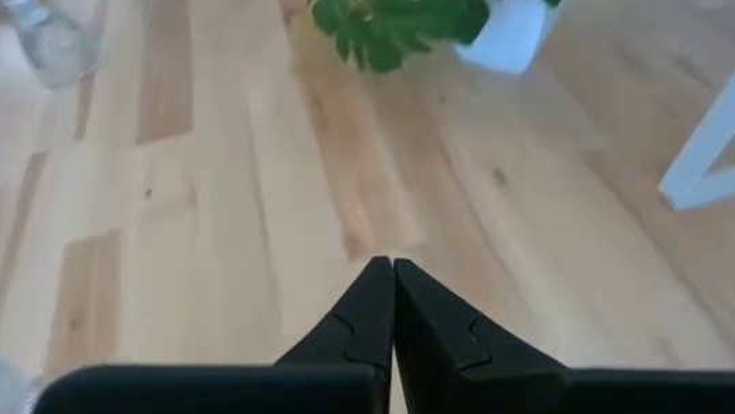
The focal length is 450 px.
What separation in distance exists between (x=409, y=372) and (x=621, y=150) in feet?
0.817

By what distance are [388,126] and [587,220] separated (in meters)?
0.138

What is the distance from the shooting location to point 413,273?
9.3cm

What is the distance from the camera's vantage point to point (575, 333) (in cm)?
21.4

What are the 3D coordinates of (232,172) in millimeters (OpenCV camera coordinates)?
(-93, -24, 302)

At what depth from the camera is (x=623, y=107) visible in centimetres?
29.4

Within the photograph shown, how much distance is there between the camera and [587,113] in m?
0.295

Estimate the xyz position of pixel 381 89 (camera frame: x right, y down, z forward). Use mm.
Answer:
(10, -87, 332)

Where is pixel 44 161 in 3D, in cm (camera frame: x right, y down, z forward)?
(-24.8, -3.5, 33.2)

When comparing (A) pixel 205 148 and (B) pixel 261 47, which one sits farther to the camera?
(B) pixel 261 47

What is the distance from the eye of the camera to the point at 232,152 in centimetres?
31.3

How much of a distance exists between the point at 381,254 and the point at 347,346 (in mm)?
190

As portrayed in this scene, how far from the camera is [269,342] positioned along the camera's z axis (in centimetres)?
23.0

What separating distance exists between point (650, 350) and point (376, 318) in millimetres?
189

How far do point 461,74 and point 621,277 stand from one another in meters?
0.178

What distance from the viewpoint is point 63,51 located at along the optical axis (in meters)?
0.385

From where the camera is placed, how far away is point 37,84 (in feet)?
1.292

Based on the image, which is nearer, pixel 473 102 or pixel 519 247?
pixel 519 247

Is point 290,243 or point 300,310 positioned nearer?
point 300,310

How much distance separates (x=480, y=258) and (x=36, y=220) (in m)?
0.295

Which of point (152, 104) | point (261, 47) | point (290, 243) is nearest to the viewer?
point (290, 243)

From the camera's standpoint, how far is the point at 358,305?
7.7 cm

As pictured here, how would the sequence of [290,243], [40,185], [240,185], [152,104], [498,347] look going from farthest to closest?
[152,104] → [40,185] → [240,185] → [290,243] → [498,347]
